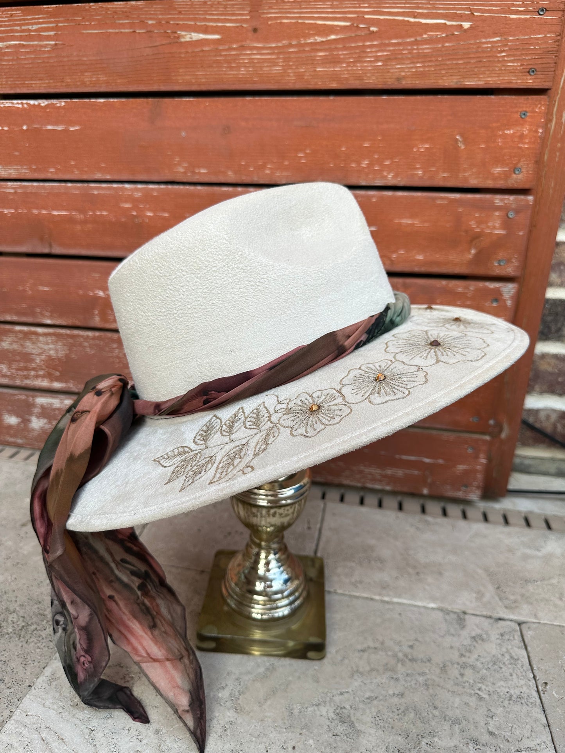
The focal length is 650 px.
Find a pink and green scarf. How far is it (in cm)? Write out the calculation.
Location: (117, 557)
Endpoints: (72, 685), (396, 294)
Apparent size = √((396 - 72)² + (685 - 294)²) = 508 px
Actual size ≈ 40.8 cm
Distance = focal length · actual size / apparent size = 650 · 40.8 / 508 = 52.2 cm
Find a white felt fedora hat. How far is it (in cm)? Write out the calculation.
Location: (259, 319)
Endpoints: (74, 499), (496, 319)
Apparent size = √((496 - 74)² + (499 - 319)²) = 459 px
Actual size ≈ 33.0 cm
Distance = focal length · actual size / apparent size = 650 · 33.0 / 459 = 46.7 cm
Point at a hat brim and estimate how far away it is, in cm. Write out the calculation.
Location: (297, 419)
Endpoints: (71, 513), (523, 332)
Apparent size = √((523 - 71)² + (513 - 332)²) = 487 px
Actual size ≈ 33.2 cm
Distance = focal length · actual size / apparent size = 650 · 33.2 / 487 = 44.3 cm
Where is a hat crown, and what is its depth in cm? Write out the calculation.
Location: (245, 285)
Endpoints: (123, 339), (369, 233)
Apparent size = √((369 - 123)² + (339 - 233)²) = 268 px
Actual size ≈ 19.6 cm
Distance = focal length · actual size / apparent size = 650 · 19.6 / 268 = 47.5 cm
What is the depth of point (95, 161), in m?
0.77
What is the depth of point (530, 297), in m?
0.74
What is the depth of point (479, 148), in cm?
68.6
